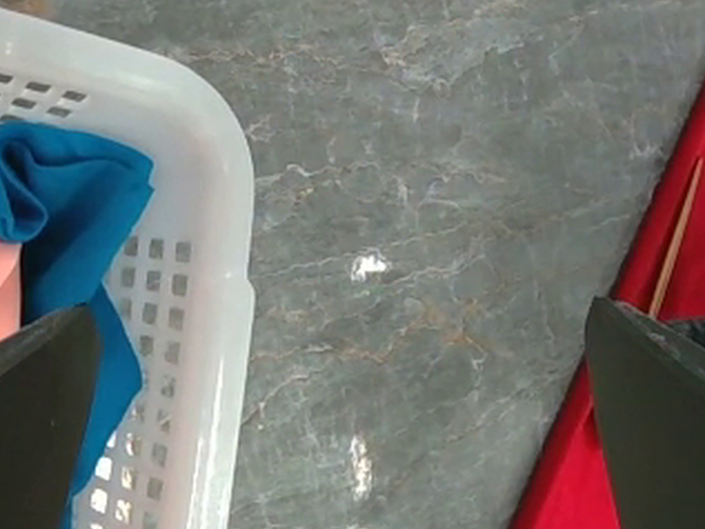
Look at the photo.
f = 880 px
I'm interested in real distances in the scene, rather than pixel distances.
Distance, the point at [674, 434] to the point at [479, 523]?
Answer:
37.7 cm.
How far off is the point at [479, 523] from whoever took this picture?
Answer:
46.8 cm.
Which of the point at [379, 187] and the point at [674, 434] is the camera farther from?
Answer:
The point at [379, 187].
How far into the scene is the point at [223, 154], counting from the camera?
Answer:
25.9 cm.
At what distance from the camera does the point at [56, 10] appear?
Answer:
33.0 cm.
What's the camera depth reading for the point at [296, 425]?
Answer:
40.2 cm.
Work out how far the point at [272, 490] is from the camera's viewpoint.
Answer:
39.5 cm.
